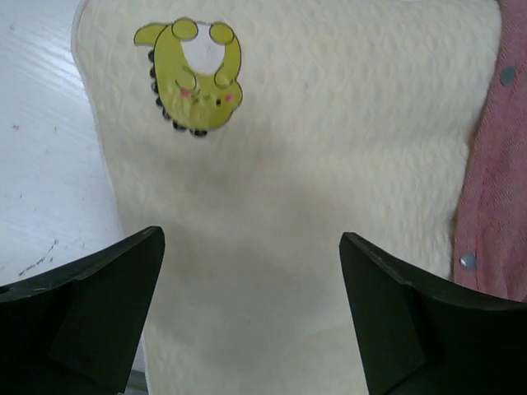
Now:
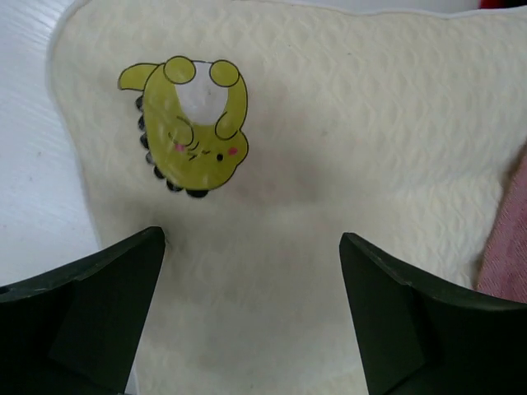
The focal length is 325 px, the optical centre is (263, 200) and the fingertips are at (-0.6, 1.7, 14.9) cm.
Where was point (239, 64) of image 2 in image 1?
[233, 26]
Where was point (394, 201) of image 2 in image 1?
[372, 153]
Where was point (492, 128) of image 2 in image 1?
[452, 90]
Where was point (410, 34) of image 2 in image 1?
[377, 11]
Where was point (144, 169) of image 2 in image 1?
[154, 111]
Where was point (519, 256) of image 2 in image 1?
[489, 209]
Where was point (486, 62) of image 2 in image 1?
[442, 33]
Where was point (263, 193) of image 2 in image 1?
[256, 137]
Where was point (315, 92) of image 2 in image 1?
[298, 51]
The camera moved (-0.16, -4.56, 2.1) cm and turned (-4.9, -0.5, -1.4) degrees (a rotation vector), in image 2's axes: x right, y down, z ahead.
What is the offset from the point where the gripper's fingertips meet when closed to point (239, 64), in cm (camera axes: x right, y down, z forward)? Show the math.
In image 1: (233, 26)
Lens distortion: small
Corrected for the turn = (233, 26) rotated by (4.9, 0.5, 1.4) degrees = (239, -12)
Shift in y = -12 - 64 = -76 px
Pixels from centre = -12 - 200 = -212 px
Depth = (focal length * move down - pixels from centre * move ahead) / shift = (325 * (-4.56) - (-212) * 2.1) / (-76) = (-1482 - (-445.2)) / (-76) = -1036.8 / (-76) = 13.6 cm
Right of the camera = (x - centre x) * depth / focal length = (239 - 263) * 13.6 / 325 = -1.0 cm
Down from the camera = (y - centre y) * depth / focal length = (64 - 200) * 13.6 / 325 = -5.7 cm
Offset = (right, down, depth) - fingertips = (-1.0, -5.7, 13.6) - (-0.6, 1.7, 14.9) = (-0.4, -7.4, -1.3) cm
If I closed now, would that point be between the fingertips? no
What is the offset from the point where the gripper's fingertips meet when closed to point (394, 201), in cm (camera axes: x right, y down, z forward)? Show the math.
In image 1: (372, 153)
Lens distortion: small
Corrected for the turn = (372, 153) rotated by (4.9, 0.5, 1.4) degrees = (378, 127)
Shift in y = 127 - 201 = -74 px
Pixels from centre = 127 - 200 = -73 px
Depth = (focal length * move down - pixels from centre * move ahead) / shift = (325 * (-4.56) - (-73) * 2.1) / (-74) = (-1482 - (-153.3)) / (-74) = -1328.7 / (-74) = 18.0 cm
Right of the camera = (x - centre x) * depth / focal length = (394 - 263) * 18.0 / 325 = 7.3 cm
Down from the camera = (y - centre y) * depth / focal length = (201 - 200) * 18.0 / 325 = 0.1 cm
Offset = (right, down, depth) - fingertips = (7.3, 0.1, 18.0) - (-0.6, 1.7, 14.9) = (7.9, -1.6, 3.1) cm
If I closed now, would that point be between the fingertips? no
